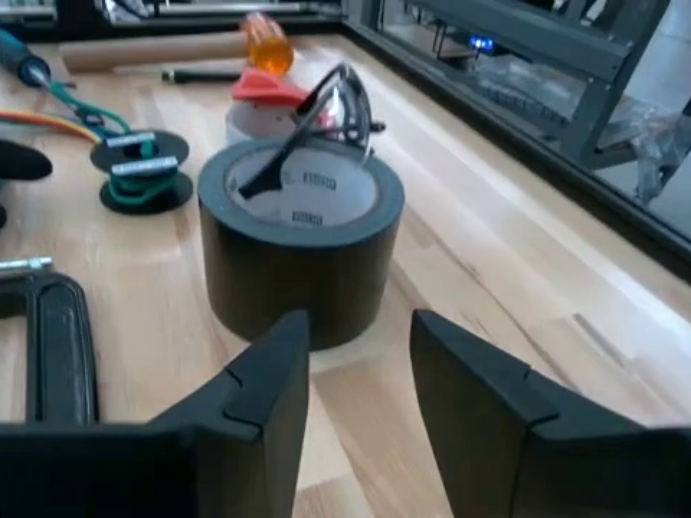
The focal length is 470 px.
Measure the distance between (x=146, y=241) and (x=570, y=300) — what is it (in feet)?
0.912

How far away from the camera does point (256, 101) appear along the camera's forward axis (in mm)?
357

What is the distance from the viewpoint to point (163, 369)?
0.228m

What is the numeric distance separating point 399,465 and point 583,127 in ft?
4.305

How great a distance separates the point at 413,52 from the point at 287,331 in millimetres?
1969

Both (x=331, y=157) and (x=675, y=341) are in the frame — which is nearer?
(x=331, y=157)

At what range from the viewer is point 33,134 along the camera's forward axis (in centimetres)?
38.7

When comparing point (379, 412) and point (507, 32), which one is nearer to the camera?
point (379, 412)

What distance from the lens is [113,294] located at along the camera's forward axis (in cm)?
26.1

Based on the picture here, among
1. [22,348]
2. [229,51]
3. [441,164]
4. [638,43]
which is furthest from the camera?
[638,43]

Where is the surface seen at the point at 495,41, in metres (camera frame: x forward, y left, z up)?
(1.470, -0.464, 0.676)

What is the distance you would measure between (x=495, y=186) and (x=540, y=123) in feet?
3.927

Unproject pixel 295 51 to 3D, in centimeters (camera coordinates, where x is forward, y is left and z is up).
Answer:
(63.1, 6.8, 28.4)

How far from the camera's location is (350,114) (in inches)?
10.60

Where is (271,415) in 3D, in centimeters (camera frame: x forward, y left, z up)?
(6.1, 1.0, -2.0)

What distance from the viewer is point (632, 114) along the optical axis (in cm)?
143.7

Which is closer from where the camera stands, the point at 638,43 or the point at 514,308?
the point at 514,308

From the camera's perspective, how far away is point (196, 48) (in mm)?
516

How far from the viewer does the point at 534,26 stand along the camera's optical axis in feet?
4.382

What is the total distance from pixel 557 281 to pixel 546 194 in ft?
0.381

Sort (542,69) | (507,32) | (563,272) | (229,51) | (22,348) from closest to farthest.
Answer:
(22,348)
(563,272)
(229,51)
(507,32)
(542,69)

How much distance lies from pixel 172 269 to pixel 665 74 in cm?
388.4

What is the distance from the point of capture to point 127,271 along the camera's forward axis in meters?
0.276
